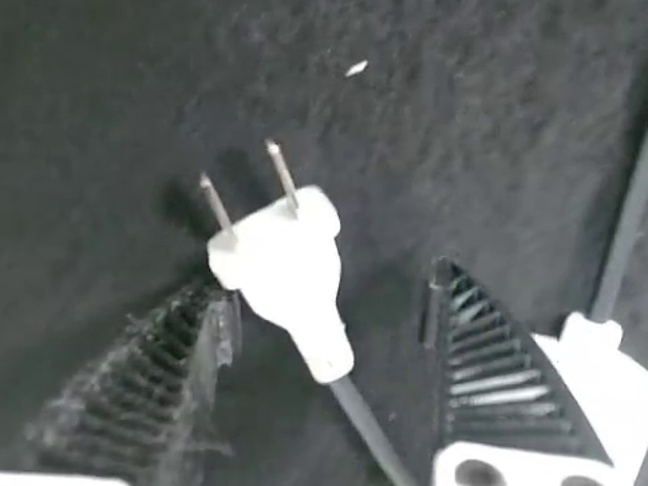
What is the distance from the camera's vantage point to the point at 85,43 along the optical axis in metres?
0.098

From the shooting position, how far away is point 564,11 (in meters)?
0.119

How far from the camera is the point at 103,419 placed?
3.54 inches

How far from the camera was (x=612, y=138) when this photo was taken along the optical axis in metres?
0.133

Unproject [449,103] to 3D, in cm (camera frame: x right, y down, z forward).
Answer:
(2.5, -2.7, 12.0)

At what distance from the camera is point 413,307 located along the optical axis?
13.5 centimetres

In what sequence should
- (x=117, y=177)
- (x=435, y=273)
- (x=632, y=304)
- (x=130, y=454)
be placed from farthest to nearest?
(x=632, y=304)
(x=435, y=273)
(x=117, y=177)
(x=130, y=454)

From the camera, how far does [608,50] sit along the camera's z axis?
0.125 m

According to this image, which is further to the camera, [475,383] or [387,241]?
[387,241]

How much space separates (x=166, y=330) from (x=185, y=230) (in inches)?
0.74

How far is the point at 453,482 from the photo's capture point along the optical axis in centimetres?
7.8

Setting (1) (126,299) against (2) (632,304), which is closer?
(1) (126,299)

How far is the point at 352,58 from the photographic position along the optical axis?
11.1cm

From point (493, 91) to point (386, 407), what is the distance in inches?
2.88

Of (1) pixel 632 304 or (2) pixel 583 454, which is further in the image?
(1) pixel 632 304

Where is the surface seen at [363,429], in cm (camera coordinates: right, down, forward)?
(0.9, 4.2, 14.2)

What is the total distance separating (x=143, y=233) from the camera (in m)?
0.112

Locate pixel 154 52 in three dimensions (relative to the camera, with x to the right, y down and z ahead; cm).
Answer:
(-2.9, -3.3, 10.1)

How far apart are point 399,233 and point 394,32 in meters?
0.040

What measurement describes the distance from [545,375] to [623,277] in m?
0.061

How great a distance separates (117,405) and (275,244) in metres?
0.039

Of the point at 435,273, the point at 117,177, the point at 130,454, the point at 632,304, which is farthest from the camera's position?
the point at 632,304
